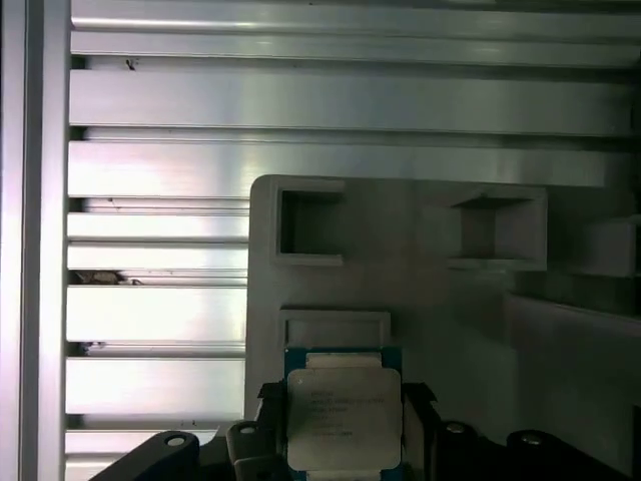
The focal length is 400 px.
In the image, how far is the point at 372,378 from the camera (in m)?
0.143

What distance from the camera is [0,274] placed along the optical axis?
21.3cm

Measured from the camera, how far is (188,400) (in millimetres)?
218

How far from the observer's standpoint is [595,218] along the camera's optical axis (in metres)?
0.220

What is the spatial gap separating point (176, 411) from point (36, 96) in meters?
0.190

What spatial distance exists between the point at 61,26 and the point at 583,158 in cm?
30.3

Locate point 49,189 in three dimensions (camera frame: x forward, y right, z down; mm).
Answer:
(216, -149, -31)

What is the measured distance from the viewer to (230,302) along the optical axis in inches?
8.58

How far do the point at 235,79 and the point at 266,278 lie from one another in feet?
0.367

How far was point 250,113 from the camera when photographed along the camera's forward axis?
0.723ft

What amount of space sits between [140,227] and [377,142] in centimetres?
14.0

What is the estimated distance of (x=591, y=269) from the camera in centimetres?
20.2

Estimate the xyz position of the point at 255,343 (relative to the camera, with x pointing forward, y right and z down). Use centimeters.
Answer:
(21.2, -3.5, 5.2)

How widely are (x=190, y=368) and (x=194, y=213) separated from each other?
85 millimetres

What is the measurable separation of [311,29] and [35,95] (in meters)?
0.158

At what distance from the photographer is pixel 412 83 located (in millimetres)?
223

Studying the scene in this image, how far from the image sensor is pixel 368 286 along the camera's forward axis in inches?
8.46

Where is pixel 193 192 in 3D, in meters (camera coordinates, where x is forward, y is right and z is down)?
(0.219, -0.070, -0.029)
